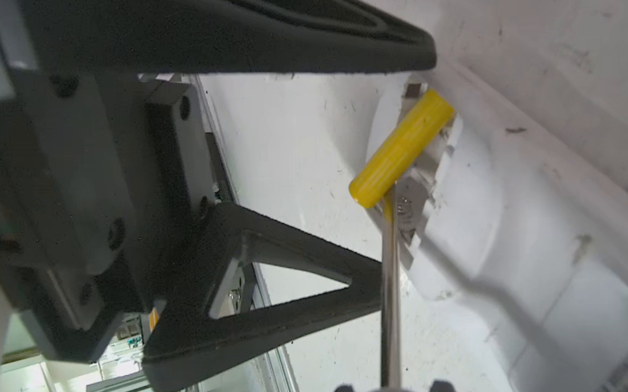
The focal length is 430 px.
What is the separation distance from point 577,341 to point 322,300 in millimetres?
78

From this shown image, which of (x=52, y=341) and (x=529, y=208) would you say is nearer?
(x=529, y=208)

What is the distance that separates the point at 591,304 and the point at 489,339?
34mm

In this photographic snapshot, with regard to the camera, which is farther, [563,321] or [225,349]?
[225,349]

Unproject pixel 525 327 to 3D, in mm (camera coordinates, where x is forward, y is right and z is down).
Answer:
(105, 55, 31)

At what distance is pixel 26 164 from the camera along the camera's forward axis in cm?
8.6

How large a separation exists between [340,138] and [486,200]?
9.2 centimetres

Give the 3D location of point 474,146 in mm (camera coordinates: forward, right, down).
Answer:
(106, 43, -12)

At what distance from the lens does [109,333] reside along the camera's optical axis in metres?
0.143

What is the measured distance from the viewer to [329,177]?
201 mm

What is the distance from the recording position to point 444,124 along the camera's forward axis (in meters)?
0.118

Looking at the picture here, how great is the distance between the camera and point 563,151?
3.42 inches

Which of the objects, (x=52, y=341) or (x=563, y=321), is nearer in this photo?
(x=563, y=321)

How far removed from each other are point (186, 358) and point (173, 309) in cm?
1.6

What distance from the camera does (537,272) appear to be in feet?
0.323

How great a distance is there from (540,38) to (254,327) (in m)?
0.113

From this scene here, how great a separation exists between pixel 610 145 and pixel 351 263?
0.096 meters

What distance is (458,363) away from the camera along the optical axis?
13.2 centimetres

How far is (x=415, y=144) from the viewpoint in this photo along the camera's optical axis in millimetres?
123

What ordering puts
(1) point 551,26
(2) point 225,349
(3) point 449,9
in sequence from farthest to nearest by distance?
(2) point 225,349
(3) point 449,9
(1) point 551,26

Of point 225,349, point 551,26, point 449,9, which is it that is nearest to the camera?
point 551,26

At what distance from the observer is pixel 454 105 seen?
11.1 cm

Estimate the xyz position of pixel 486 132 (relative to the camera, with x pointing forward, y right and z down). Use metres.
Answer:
(0.101, 0.044, -0.015)
